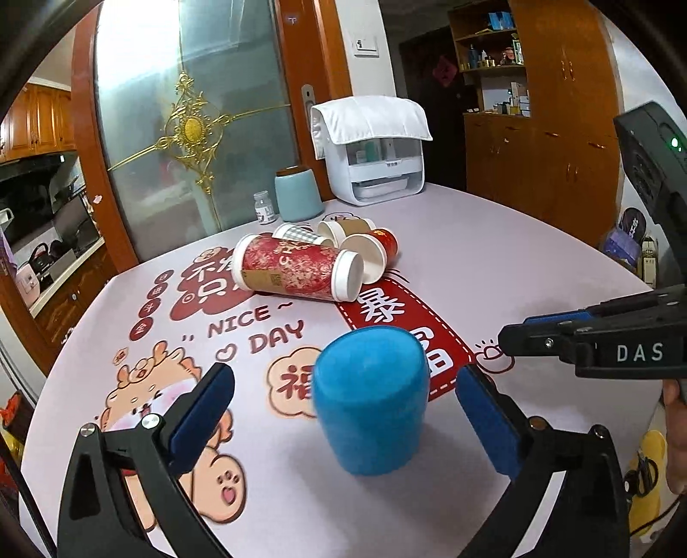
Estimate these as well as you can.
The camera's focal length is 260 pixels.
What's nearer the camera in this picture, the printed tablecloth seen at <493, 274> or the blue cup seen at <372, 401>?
The blue cup
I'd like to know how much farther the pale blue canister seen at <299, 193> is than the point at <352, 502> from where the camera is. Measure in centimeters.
~47.1 centimetres
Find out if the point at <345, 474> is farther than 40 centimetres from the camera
No
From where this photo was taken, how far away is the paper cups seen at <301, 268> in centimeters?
~31.9 centimetres
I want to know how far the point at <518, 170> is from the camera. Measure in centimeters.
~149.6 centimetres
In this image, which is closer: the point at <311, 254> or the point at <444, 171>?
The point at <311, 254>
